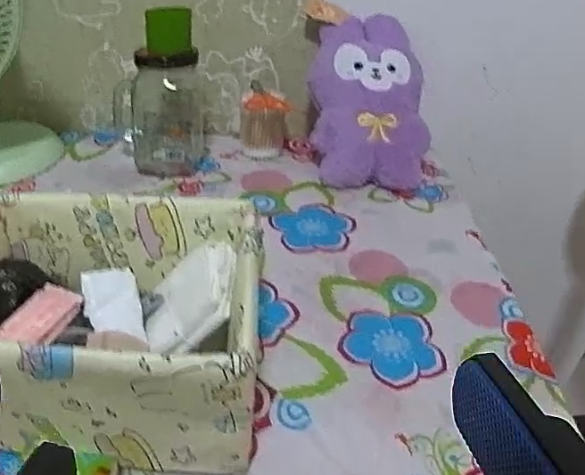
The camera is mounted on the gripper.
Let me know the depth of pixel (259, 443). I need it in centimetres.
Pixel (259, 443) appears at a camera distance of 31.6 cm.

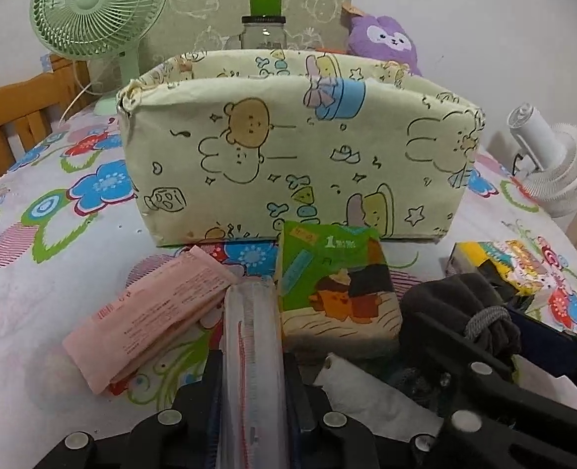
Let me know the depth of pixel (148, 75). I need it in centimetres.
Pixel (148, 75) appears at a camera distance of 15.1 cm.

